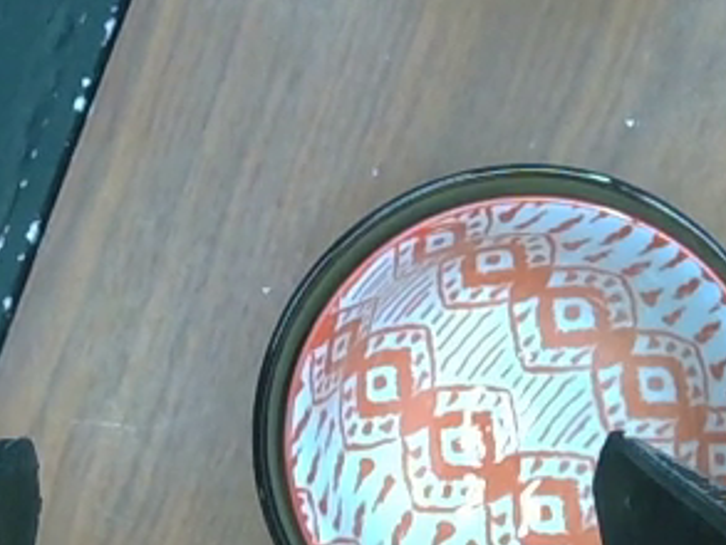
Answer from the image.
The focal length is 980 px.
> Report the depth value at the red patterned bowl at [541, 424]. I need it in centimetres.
About 27.9 cm from the camera.
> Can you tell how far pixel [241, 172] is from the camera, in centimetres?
Roughly 30.0 cm.
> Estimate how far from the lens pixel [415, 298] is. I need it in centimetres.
Pixel [415, 298] sits about 26.5 cm away.
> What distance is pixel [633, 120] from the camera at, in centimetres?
About 30.2 cm.
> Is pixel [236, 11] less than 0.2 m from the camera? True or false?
False.
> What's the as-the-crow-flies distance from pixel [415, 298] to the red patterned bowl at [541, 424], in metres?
It's about 0.054 m.
